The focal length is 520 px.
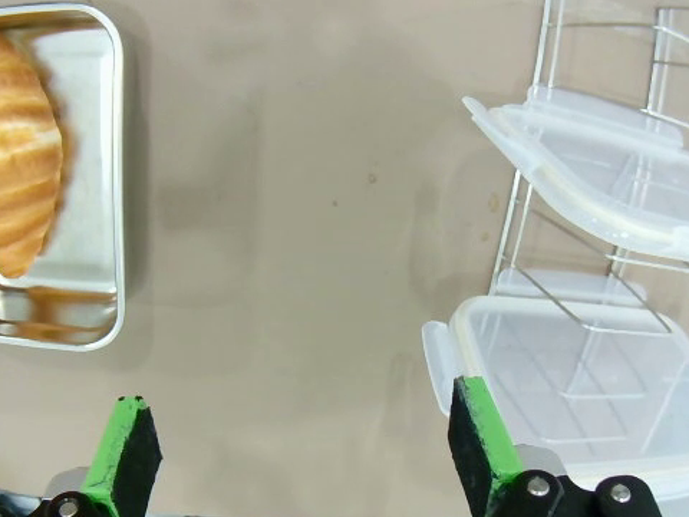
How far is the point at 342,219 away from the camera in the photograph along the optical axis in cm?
31.0

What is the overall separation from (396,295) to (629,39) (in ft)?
0.75

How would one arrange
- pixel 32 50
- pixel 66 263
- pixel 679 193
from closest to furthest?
pixel 32 50
pixel 66 263
pixel 679 193

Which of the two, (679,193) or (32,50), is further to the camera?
(679,193)

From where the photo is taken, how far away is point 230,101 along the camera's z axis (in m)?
0.28

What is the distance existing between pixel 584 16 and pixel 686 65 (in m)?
0.09

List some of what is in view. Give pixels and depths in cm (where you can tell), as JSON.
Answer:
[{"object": "lids", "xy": [617, 191]}, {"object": "rack", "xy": [603, 46], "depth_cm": 28.2}]

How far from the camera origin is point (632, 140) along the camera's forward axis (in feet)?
1.00

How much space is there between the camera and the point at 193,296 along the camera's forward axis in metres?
0.32

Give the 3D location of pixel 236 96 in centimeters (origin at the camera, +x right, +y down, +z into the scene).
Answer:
(-5.9, -9.0, 27.6)

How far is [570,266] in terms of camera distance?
337 millimetres

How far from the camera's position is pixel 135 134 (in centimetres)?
27.6

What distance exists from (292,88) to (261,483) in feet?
0.97

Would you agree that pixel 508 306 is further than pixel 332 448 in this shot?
No

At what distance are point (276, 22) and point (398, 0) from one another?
0.07 meters

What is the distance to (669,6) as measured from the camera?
27.3cm

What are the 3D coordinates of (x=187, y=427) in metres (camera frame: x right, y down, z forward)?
(-0.115, 0.123, 0.356)

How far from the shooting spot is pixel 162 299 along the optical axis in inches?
12.44
